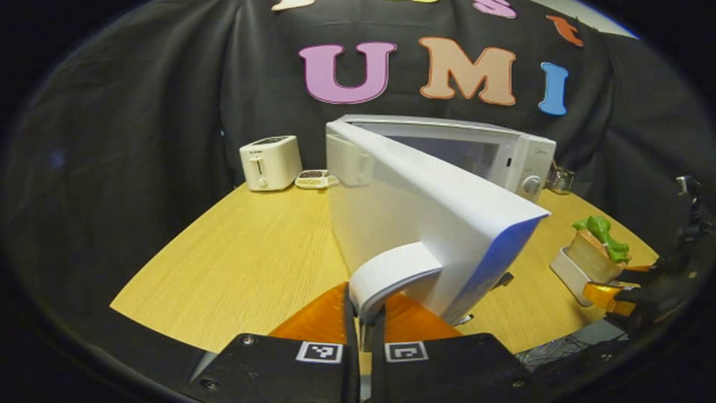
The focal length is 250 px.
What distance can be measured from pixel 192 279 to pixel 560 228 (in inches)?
29.49

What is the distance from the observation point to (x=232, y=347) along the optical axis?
0.208ft

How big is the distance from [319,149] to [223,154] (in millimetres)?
351

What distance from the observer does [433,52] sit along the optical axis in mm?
589

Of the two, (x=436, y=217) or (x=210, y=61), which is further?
(x=210, y=61)

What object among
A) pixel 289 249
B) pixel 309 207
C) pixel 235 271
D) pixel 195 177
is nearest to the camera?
pixel 235 271

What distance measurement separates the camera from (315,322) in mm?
96

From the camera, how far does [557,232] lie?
408mm

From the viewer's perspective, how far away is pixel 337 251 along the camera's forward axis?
0.392 metres

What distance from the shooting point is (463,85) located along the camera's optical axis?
64.2cm

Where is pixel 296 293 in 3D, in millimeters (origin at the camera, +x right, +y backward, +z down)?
(-83, -299, 140)

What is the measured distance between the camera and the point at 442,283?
0.102m

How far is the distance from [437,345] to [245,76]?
86.1 centimetres

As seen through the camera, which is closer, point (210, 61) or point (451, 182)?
point (451, 182)

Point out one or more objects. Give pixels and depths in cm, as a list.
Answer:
- door handle (392,274): 10.7 cm

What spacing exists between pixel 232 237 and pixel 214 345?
258 mm

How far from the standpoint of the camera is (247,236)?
0.427m

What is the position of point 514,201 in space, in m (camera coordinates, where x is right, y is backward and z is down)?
(0.068, -0.090, 0.000)
